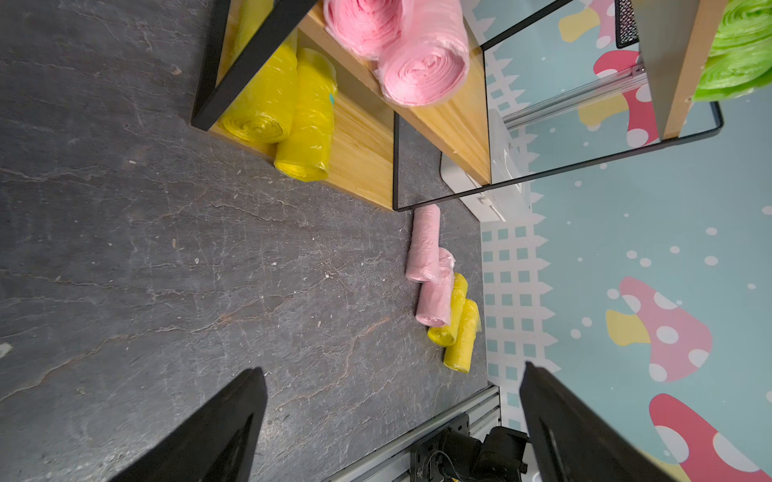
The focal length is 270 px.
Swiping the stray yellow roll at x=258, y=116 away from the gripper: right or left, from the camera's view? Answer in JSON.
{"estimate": "left"}
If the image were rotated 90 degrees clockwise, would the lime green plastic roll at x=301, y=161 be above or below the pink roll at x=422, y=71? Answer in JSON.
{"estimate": "above"}
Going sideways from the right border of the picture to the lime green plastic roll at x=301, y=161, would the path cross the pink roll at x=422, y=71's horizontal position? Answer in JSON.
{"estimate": "yes"}
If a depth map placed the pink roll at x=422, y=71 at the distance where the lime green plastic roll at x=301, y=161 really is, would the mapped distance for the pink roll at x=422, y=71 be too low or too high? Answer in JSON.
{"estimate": "too high"}
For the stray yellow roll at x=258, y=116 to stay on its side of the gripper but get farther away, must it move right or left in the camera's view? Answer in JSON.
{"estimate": "left"}
